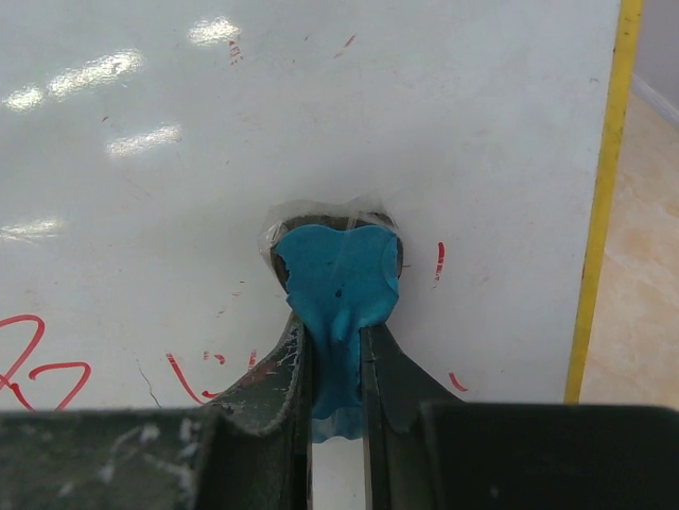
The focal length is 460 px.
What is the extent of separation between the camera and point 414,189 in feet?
0.416

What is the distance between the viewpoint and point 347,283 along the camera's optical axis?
0.119 m

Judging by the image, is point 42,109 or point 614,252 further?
point 614,252

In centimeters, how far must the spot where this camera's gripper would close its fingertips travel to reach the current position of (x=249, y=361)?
3.4

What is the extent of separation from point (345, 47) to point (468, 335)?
0.092 m

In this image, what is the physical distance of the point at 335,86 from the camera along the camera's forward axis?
4.61 inches

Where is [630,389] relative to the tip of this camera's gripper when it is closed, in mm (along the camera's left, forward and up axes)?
(-186, 136, -65)

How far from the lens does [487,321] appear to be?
5.66 inches

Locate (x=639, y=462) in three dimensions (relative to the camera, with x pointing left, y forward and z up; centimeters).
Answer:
(-2.1, 3.2, -1.5)

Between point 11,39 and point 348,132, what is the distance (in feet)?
0.274

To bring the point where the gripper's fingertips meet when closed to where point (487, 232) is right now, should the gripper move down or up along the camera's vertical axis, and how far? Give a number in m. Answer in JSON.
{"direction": "up", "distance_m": 0.028}

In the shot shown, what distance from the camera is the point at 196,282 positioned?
0.452 feet

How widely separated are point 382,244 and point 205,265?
5.4 cm

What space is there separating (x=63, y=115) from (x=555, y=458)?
133 millimetres

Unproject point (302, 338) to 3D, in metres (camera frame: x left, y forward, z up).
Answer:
(0.009, 0.117, -0.021)

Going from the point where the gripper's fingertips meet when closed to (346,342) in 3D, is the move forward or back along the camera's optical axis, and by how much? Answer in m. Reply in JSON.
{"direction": "back", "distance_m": 0.028}

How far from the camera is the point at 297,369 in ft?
0.317

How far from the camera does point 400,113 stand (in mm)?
119

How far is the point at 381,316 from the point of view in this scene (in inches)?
4.79

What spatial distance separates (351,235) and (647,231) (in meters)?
0.325

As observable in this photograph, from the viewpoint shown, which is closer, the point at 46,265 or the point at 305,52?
the point at 305,52

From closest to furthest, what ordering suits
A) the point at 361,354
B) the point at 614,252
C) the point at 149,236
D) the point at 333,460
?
the point at 361,354
the point at 149,236
the point at 333,460
the point at 614,252

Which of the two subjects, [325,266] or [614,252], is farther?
[614,252]

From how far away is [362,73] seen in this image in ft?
0.380

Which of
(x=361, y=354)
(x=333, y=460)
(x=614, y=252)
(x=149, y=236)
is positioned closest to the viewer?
(x=361, y=354)

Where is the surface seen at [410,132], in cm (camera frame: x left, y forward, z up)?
(-1.9, 12.1, 3.2)

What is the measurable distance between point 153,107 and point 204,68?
0.056ft
